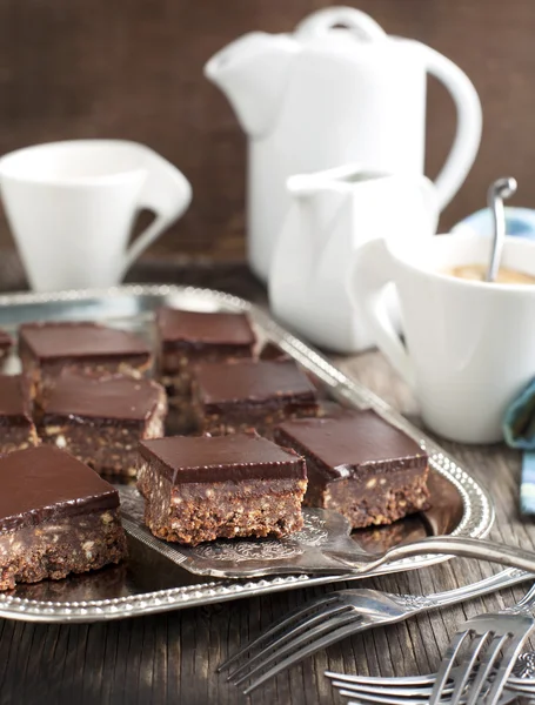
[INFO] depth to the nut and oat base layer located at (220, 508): 47.2 cm
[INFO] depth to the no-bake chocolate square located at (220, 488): 47.1 cm
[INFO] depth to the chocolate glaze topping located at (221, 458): 47.3 cm
